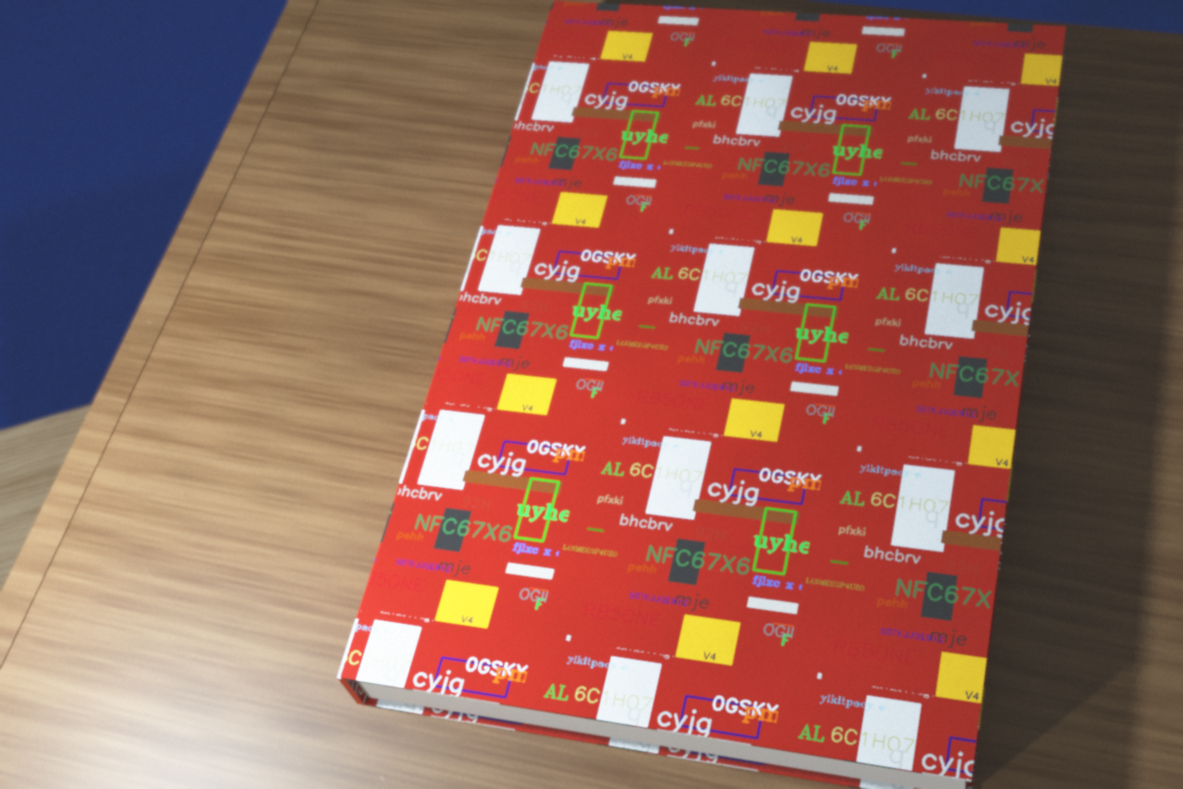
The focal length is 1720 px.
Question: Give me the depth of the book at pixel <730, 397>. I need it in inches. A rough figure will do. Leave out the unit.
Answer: 17

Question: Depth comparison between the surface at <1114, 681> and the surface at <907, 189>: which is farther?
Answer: surface at <907, 189>

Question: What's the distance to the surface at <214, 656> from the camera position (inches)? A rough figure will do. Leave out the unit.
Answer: 18

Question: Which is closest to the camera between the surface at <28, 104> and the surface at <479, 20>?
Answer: surface at <479, 20>

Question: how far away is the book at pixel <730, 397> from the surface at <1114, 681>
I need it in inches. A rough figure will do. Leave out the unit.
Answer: 5

